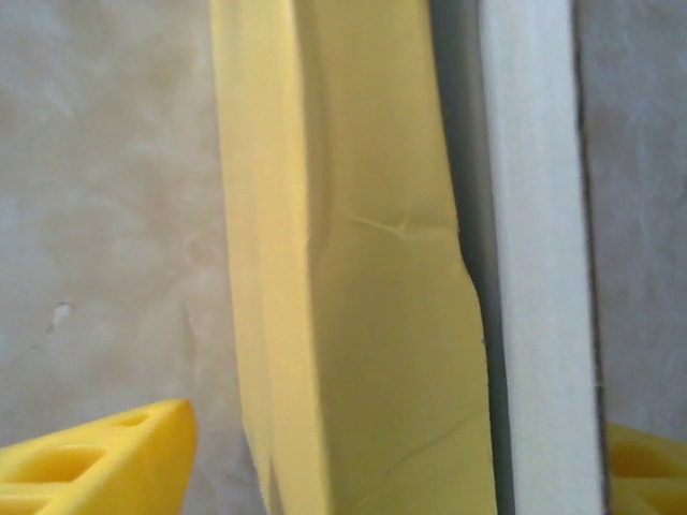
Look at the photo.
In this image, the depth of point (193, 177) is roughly 17.6 cm.
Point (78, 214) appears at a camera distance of 15.9 cm.
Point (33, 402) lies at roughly 15.3 cm from the camera.
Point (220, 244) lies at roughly 18.1 cm from the camera.
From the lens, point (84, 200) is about 16.0 cm away.
